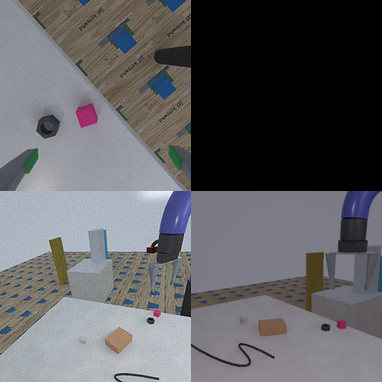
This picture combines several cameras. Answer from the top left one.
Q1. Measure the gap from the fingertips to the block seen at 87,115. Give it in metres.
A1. Approximately 0.104 metres

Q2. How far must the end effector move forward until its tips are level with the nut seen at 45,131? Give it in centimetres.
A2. Approximately 11.7 centimetres

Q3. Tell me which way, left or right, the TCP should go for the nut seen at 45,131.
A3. Left

